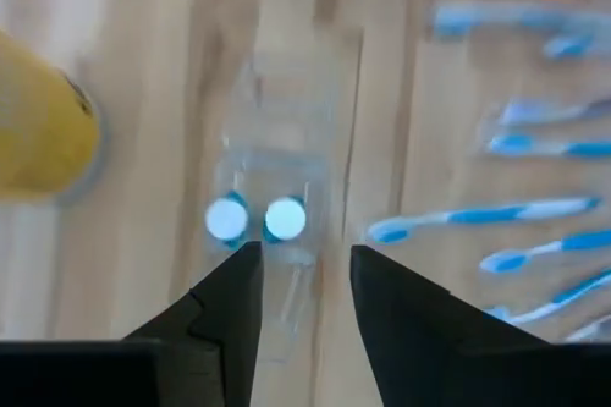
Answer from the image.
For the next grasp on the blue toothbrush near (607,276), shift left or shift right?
right

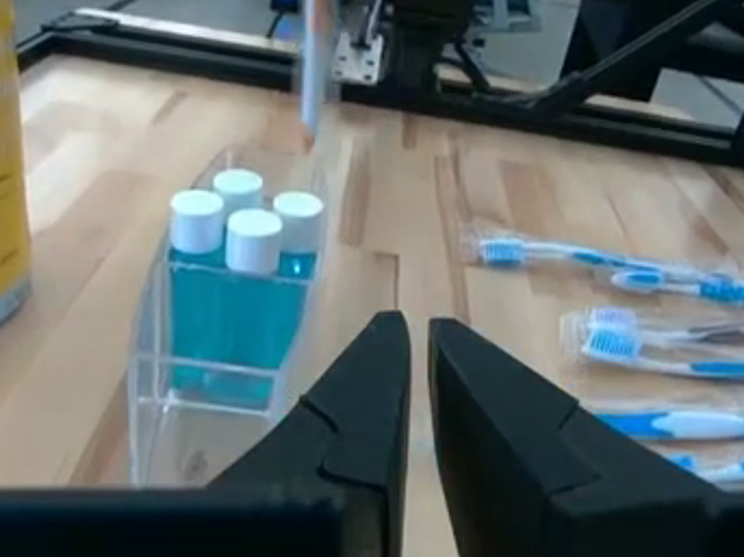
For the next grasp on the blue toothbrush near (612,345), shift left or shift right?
right

